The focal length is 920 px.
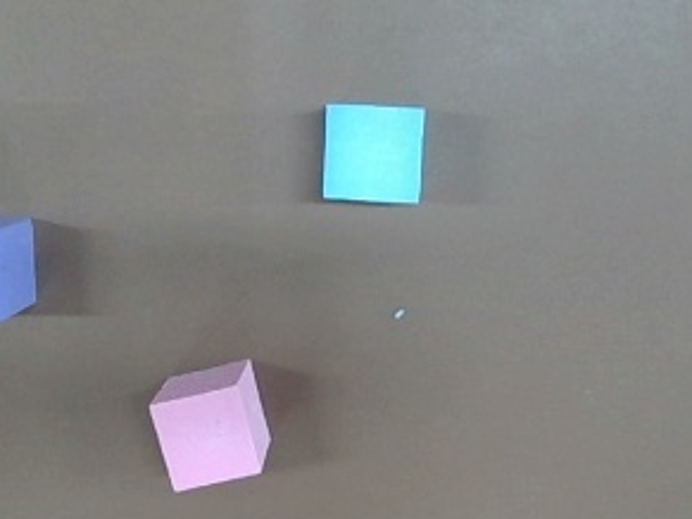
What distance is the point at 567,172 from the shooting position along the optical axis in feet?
2.034

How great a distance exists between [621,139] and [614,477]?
24.3 centimetres

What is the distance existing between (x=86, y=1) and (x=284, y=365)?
0.280 metres

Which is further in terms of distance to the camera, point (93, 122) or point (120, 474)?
point (120, 474)

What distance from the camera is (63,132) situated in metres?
0.637

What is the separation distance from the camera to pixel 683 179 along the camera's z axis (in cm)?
61.6

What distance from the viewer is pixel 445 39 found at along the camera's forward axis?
61.0 cm

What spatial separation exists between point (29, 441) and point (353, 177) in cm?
31.6

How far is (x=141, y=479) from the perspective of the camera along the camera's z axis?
67.8 cm

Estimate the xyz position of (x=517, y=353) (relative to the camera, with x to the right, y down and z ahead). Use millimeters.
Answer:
(121, 66, 644)

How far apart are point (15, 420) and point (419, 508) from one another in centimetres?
30.0

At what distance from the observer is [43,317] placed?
661 millimetres

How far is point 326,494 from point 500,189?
0.253 m

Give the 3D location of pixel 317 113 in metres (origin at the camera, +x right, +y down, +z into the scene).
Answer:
(-0.019, -0.098, 0.624)

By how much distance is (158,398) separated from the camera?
610mm

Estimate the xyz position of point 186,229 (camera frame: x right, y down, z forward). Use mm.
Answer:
(-109, -20, 644)

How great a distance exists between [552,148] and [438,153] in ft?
0.254

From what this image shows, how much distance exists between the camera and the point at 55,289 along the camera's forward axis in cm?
65.7

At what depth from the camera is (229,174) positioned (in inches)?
25.01
